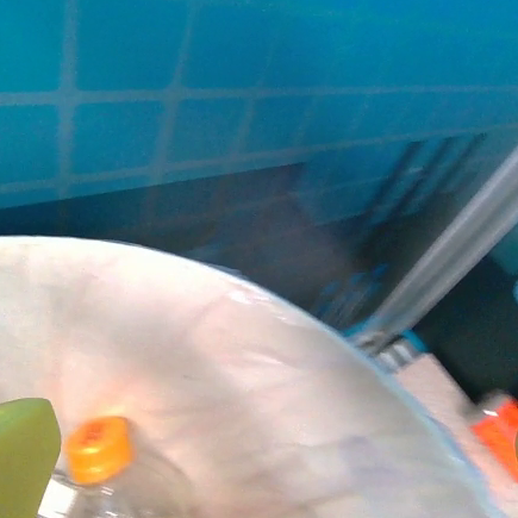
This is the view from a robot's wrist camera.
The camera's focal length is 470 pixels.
**Question:** I need to know whether the bottle located at [135, 497] is less than 0.33 m from the hand's fingertips.
**Answer:** Yes.

